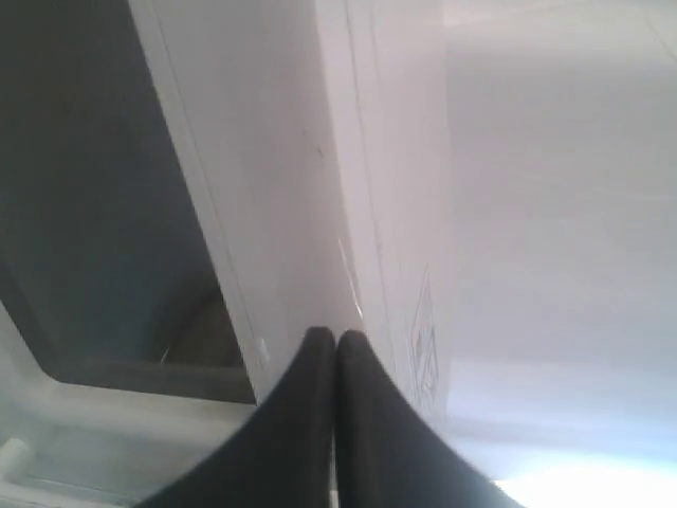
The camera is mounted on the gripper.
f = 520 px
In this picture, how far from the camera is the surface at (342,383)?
10 cm
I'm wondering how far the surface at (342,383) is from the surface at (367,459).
3 cm
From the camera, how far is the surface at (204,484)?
6 cm
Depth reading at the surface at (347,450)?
8 cm
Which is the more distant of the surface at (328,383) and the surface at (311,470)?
The surface at (328,383)
